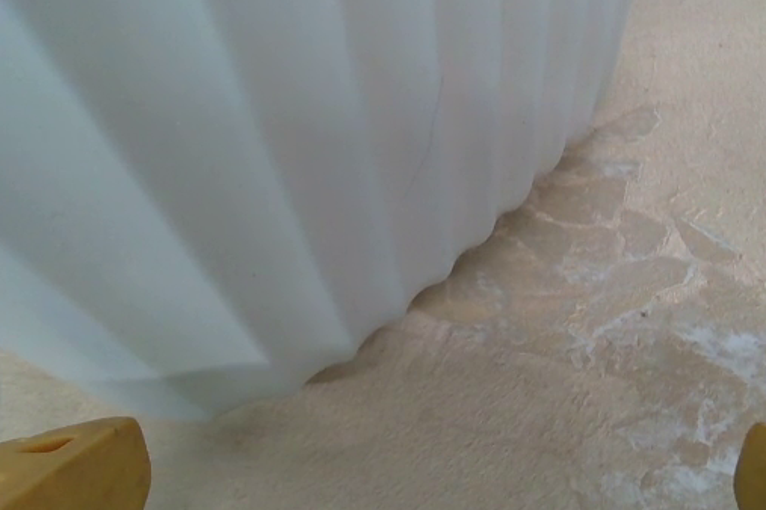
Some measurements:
The gap between the jaw tips and the bin at <259, 104> is about 5.9cm.
